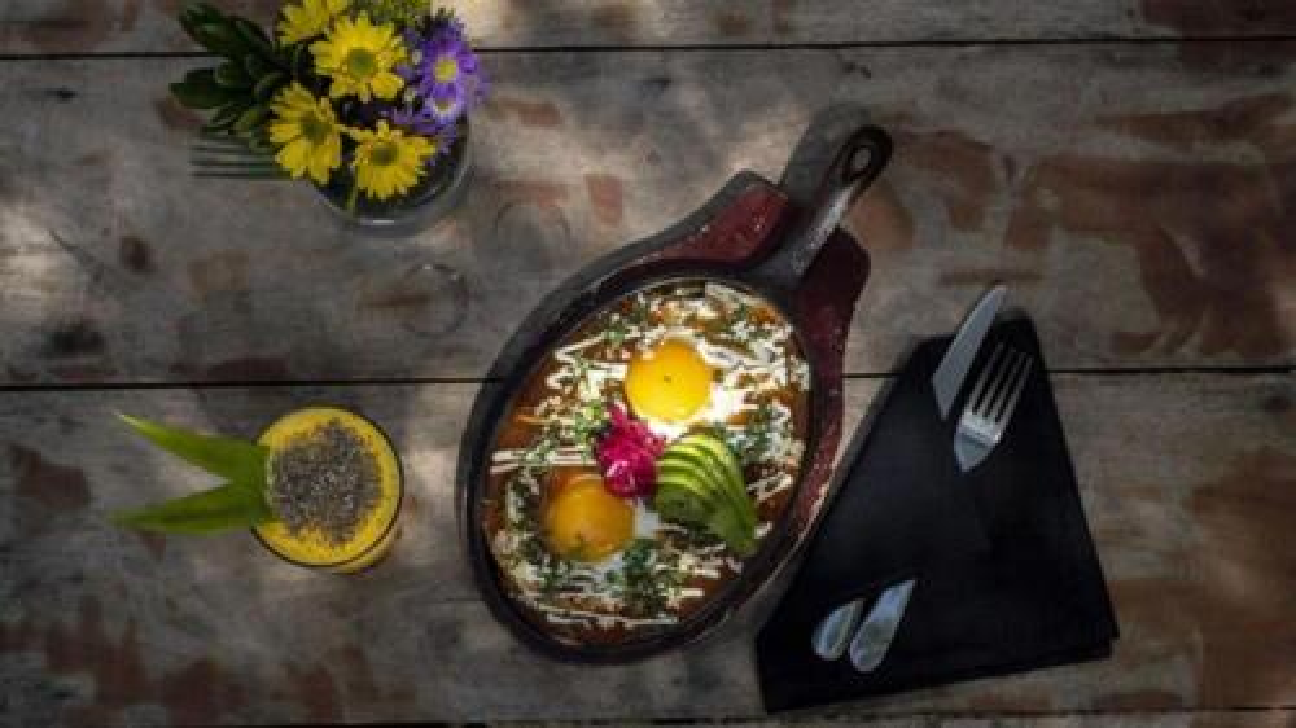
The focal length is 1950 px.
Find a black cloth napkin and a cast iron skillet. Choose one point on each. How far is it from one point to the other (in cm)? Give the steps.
Black cloth napkin: at (944, 542), depth ≈ 106.8 cm
Cast iron skillet: at (613, 288), depth ≈ 104.7 cm
Gap across the image ≈ 22.8 cm
Depth gap = 106.8 - 104.7 = 2.1 cm
Total distance = sqrt(gap across the image^2 + depth gap^2) = sqrt(22.8^2 + 2.1^2) = 22.9 cm
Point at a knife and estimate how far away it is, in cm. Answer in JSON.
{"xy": [900, 594], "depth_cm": 106.9}
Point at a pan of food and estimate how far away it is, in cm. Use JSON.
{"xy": [664, 423], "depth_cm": 105.5}
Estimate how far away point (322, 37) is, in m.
0.94
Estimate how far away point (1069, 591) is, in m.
1.07
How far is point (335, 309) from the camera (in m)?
1.09
